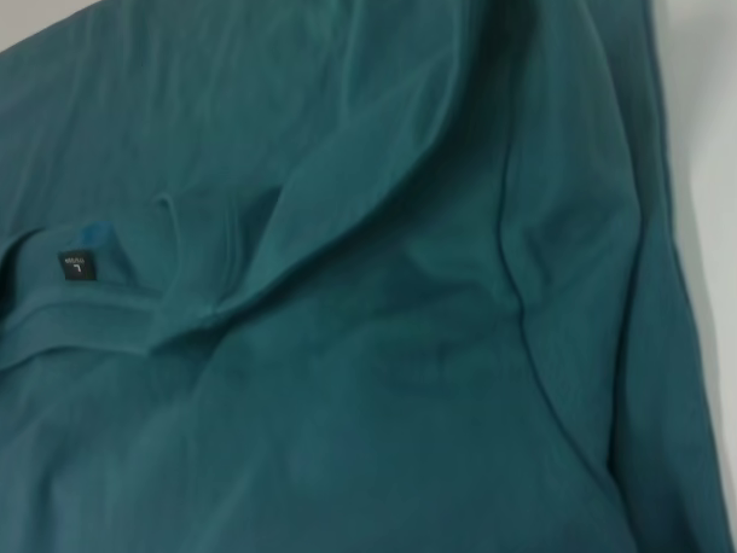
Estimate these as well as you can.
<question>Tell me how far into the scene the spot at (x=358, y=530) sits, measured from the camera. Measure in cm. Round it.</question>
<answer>~23 centimetres</answer>
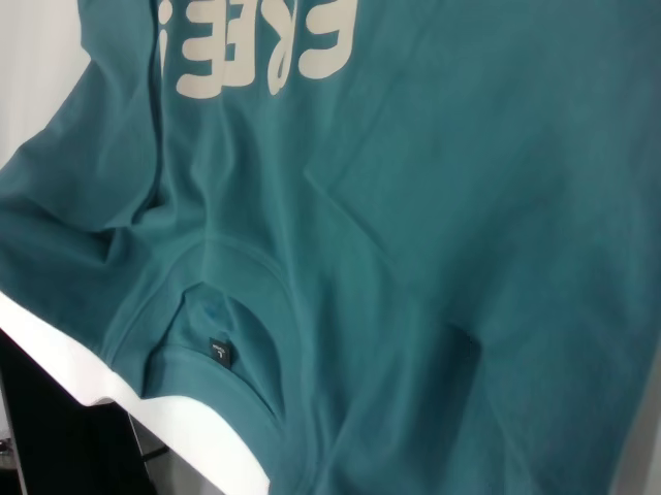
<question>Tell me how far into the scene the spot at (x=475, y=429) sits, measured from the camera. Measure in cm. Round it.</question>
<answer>~22 centimetres</answer>
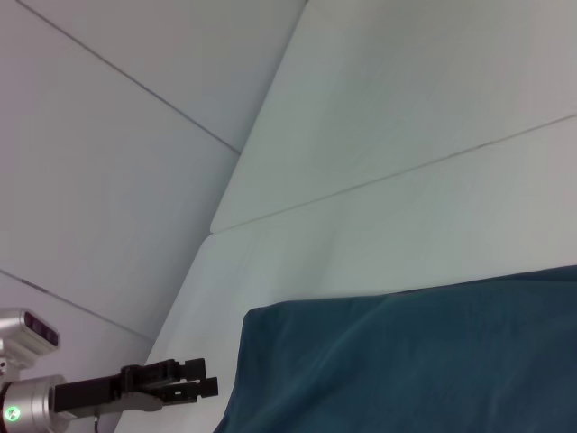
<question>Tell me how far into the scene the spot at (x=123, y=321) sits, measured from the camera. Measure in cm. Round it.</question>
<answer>~98 centimetres</answer>
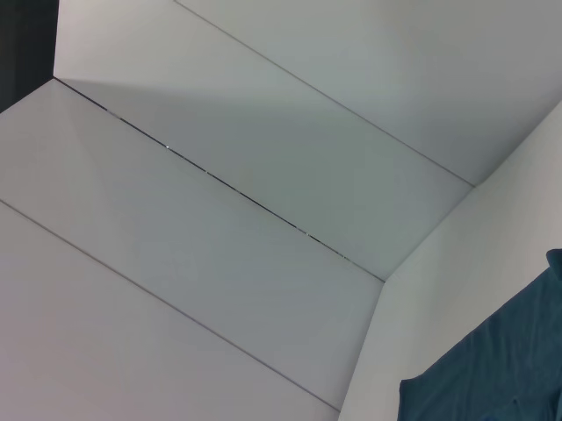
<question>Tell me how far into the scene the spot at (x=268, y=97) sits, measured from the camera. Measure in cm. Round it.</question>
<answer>~126 centimetres</answer>
